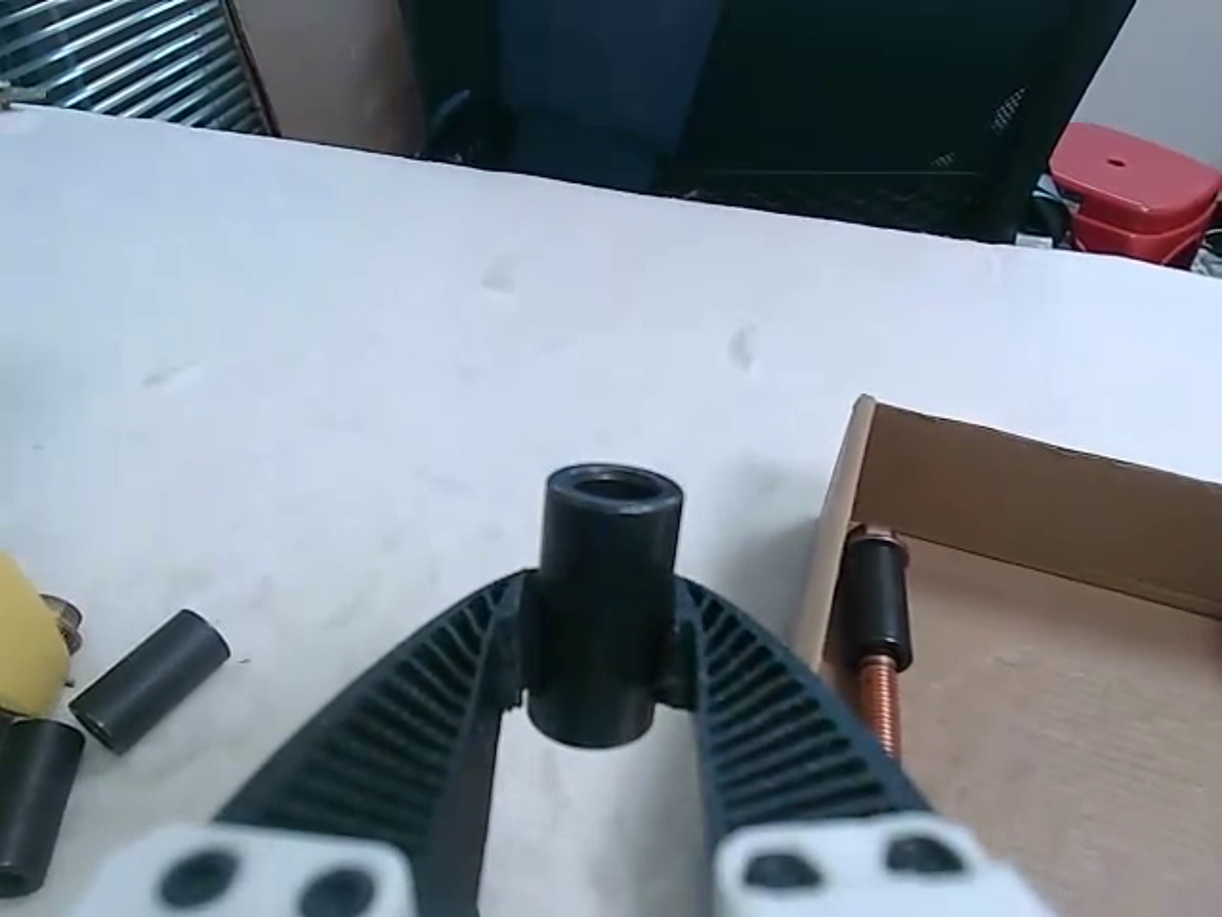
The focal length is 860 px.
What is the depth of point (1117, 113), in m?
1.490
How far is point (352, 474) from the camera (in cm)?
29.8
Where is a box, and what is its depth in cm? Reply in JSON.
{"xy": [993, 459], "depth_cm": 25.1}
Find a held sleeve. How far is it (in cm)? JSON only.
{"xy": [611, 564], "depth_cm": 12.0}
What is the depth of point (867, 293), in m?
0.398
